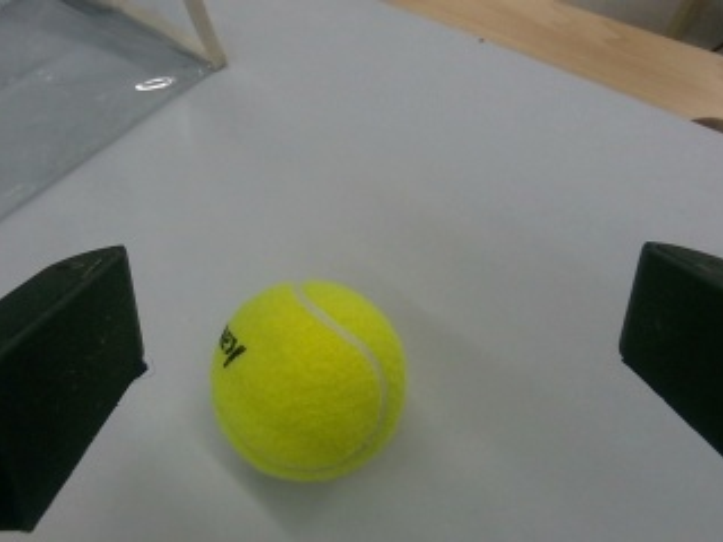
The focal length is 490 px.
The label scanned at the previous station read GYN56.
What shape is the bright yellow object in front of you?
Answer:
It is round, like a sphere.
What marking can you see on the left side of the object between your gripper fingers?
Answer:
There is dark printed lettering on its left side, only partly visible from this angle.
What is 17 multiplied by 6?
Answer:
It's 102.
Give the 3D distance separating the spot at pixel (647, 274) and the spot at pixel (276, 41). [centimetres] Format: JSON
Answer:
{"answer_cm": 30.8}
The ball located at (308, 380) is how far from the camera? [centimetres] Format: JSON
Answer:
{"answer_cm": 14.1}
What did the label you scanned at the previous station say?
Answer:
The label read GYN56.
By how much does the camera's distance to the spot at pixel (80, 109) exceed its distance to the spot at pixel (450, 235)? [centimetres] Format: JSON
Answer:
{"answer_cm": 5.8}
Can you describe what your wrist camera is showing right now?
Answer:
I see a yellow tennis ball resting on a plain, pale surface, with my dark gripper fingers at the left and right edges. In the upper left there is a shiny, clear-looking sheet or panel with a pale edge, and a strip of light wood runs along the upper right.
